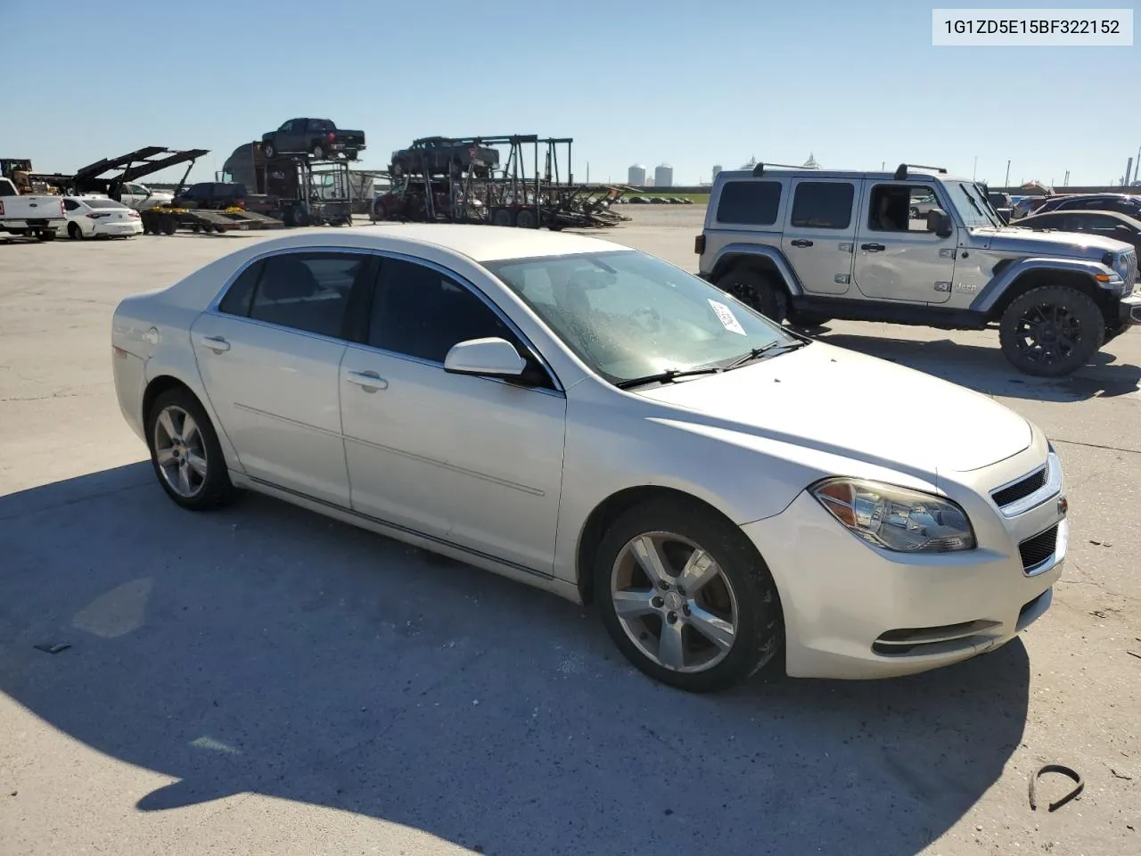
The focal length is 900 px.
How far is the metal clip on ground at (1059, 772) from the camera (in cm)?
279.8
